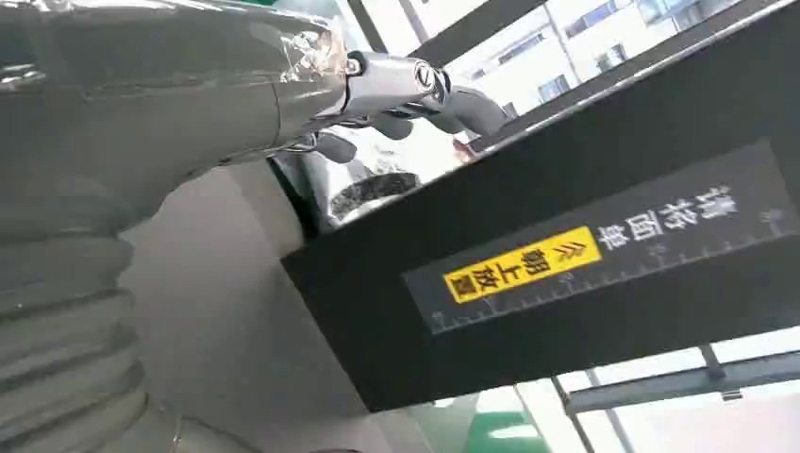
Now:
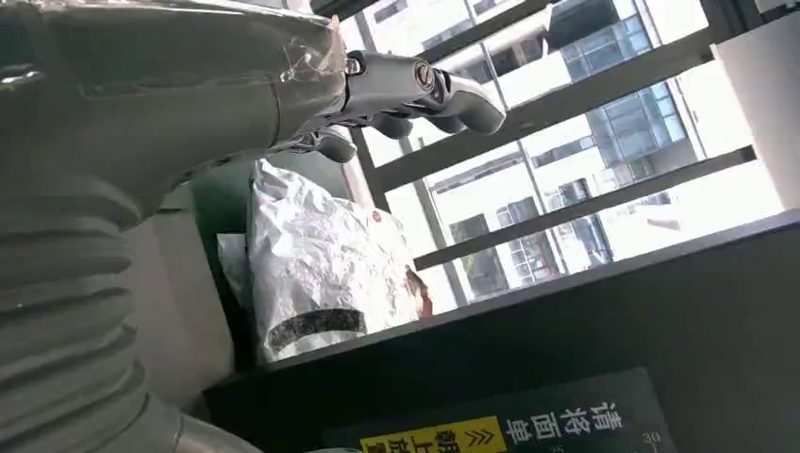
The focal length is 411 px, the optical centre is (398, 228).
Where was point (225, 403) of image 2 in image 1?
[301, 266]
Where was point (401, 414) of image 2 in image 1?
[483, 243]
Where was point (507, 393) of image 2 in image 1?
[597, 199]
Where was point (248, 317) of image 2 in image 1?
[304, 194]
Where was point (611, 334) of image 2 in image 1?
[721, 109]
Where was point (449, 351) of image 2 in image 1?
[529, 167]
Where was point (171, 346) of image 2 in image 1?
[238, 220]
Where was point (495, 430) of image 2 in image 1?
[587, 241]
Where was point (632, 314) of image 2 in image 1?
[749, 80]
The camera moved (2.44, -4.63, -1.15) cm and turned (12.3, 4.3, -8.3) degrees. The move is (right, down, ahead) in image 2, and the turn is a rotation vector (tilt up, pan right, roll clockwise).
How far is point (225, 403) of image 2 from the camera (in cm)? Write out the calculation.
In image 1: (301, 266)
Lens distortion: small
Corrected for the turn = (301, 266) rotated by (-12.3, -4.3, 8.3) degrees = (252, 342)
Parallax in y = 342 − 403 = -61 px
Pixels from centre = 342 − 228 = 114 px
Depth = (focal length × move down − pixels from centre × move ahead) ÷ parallax = (411 × (-4.63) − 114 × (-1.15)) ÷ (-61) = (-1902.93 − (-131.1)) ÷ (-61) = -1771.83 ÷ (-61) = 29.0 cm
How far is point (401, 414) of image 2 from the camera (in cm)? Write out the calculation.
In image 1: (483, 243)
Lens distortion: small
Corrected for the turn = (483, 243) rotated by (-12.3, -4.3, 8.3) degrees = (444, 343)
Parallax in y = 343 − 414 = -71 px
Pixels from centre = 343 − 228 = 115 px
Depth = (focal length × move down − pixels from centre × move ahead) ÷ parallax = (411 × (-4.63) − 115 × (-1.15)) ÷ (-71) = (-1902.93 − (-132.25)) ÷ (-71) = -1770.68 ÷ (-71) = 24.9 cm
